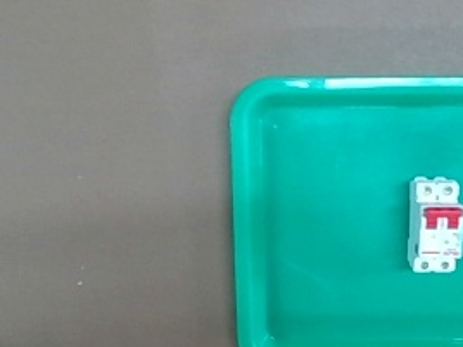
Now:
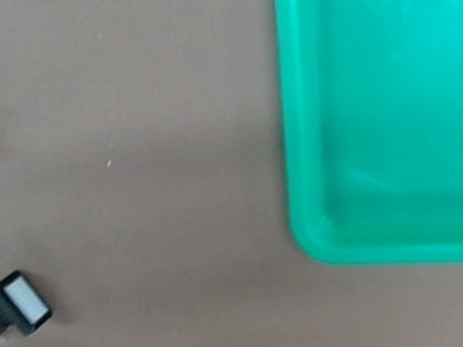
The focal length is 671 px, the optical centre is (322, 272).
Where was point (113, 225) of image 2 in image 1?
[79, 337]
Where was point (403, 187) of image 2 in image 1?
[334, 310]
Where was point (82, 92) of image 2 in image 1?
[60, 223]
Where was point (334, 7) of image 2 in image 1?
[279, 163]
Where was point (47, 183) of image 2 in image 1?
[22, 299]
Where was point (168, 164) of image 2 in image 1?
[132, 286]
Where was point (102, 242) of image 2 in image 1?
out of view
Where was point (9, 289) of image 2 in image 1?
out of view
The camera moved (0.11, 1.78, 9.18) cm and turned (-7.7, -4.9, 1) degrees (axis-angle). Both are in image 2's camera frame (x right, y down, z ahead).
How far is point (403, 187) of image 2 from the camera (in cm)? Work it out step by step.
In image 1: (334, 310)
Lens distortion: small
With the camera's turn undone = (334, 310) rotated by (7.7, 4.9, -1) degrees = (392, 219)
Shift in y = 219 - 187 = 32 px
Pixels from centre = 219 - 272 = -53 px
Depth = (focal length × move down - pixels from centre × move ahead) / shift = (671 × 1.78 - (-53) × 9.18) / 32 = (1194.38 - (-486.54)) / 32 = 1680.92 / 32 = 52.5 cm
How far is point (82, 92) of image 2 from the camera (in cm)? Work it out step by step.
In image 1: (60, 223)
Lens distortion: small
With the camera's turn undone = (60, 223) rotated by (7.7, 4.9, -1) degrees = (119, 138)
Shift in y = 138 - 92 = 46 px
Pixels from centre = 138 - 272 = -134 px
Depth = (focal length × move down - pixels from centre × move ahead) / shift = (671 × 1.78 - (-134) × 9.18) / 46 = (1194.38 - (-1230.12)) / 46 = 2424.5 / 46 = 52.7 cm
